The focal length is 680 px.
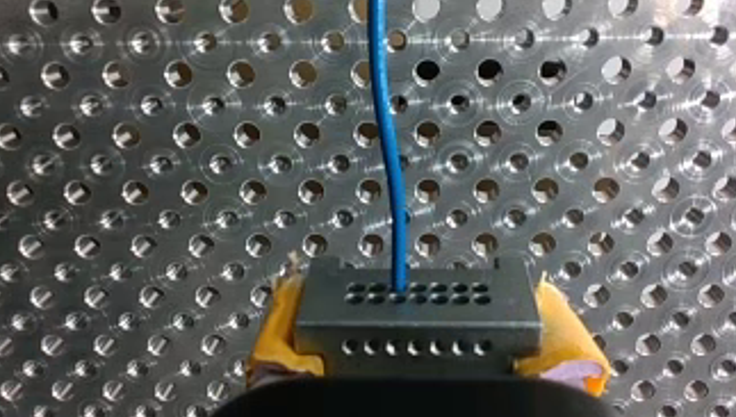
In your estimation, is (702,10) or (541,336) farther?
(702,10)

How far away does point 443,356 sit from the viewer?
114mm

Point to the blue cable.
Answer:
[386,85]

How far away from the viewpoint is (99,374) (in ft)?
0.881

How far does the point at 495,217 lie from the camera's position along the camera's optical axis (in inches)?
9.22

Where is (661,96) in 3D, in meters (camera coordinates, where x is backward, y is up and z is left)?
(-0.216, 0.036, -0.094)

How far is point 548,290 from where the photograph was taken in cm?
13.0

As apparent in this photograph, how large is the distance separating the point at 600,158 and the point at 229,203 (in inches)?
5.00

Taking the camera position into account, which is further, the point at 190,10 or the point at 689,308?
the point at 689,308

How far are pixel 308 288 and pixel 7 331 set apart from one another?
0.622 ft

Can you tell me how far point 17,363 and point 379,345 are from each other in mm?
207

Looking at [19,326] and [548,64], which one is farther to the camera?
[19,326]

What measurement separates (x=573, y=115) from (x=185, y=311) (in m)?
0.154

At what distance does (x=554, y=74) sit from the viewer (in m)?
0.219

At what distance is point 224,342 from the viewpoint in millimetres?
262

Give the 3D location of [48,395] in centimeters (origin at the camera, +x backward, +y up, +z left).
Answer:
(-27.3, -7.2, 12.2)

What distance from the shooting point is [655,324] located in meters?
0.244

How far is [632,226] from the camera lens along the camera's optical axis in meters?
0.232

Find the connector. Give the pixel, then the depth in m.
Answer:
(418, 313), 0.115 m
